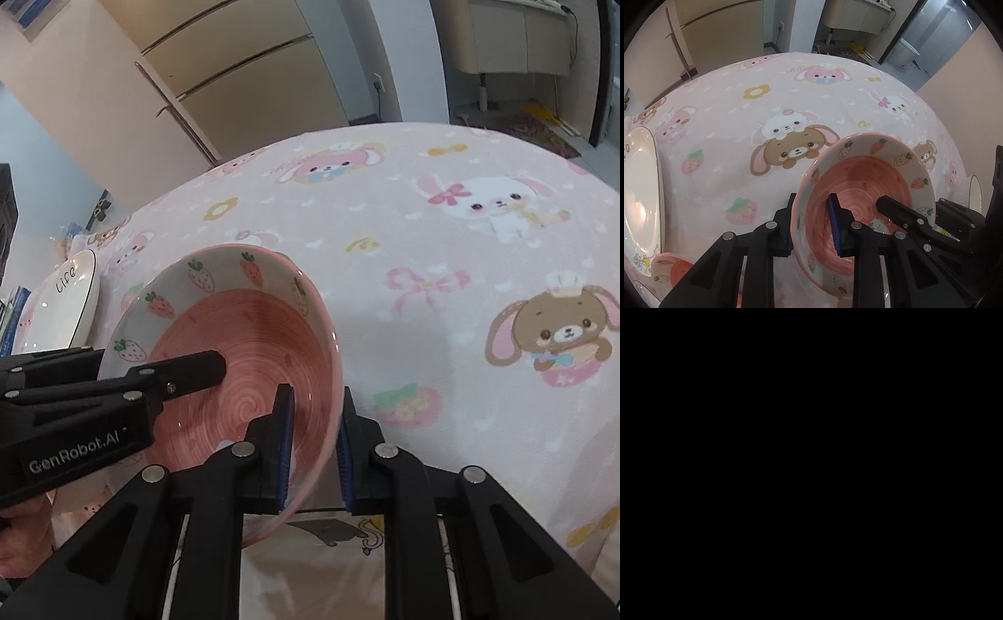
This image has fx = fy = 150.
[INFO] range to the pink strawberry bowl seen at <863, 190>: 13.3 cm.
[INFO] point <875, 208> camera distance: 13.2 cm.
[INFO] range to the table seen at <789, 99>: 16.5 cm.
[INFO] Euclidean the pink strawberry bowl seen at <863, 190>–the table seen at <789, 99>: 13.2 cm.
[INFO] point <754, 154>/point <904, 114> farther from lens: Point <904, 114>.
[INFO] nearer to lens (point <840, 55> / point <795, 201>): Point <795, 201>.
[INFO] straight-line distance point <782, 43> to point <754, 154>: 140.2 cm.
